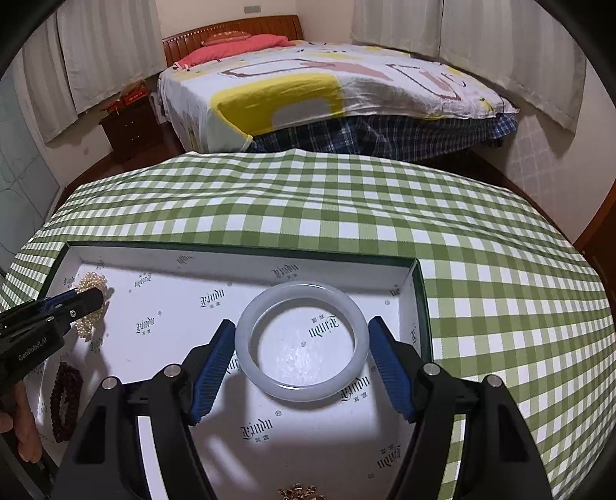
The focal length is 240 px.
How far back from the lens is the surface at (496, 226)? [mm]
about 204 mm
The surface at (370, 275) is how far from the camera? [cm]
about 13.7 cm
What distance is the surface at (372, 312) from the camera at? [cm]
about 14.1 cm
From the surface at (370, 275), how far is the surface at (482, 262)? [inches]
about 4.4 in
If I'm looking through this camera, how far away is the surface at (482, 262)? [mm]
about 154 mm
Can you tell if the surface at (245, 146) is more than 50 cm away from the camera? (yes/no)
no
